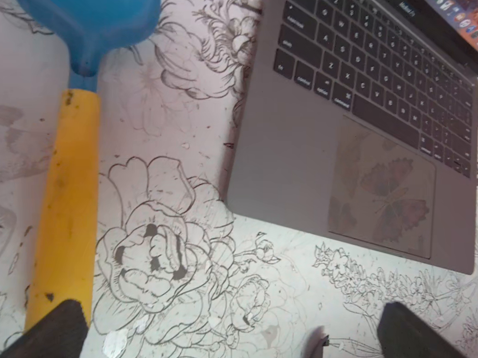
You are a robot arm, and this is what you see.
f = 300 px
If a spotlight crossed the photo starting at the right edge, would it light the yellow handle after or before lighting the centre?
after
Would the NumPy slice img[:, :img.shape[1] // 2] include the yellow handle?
yes
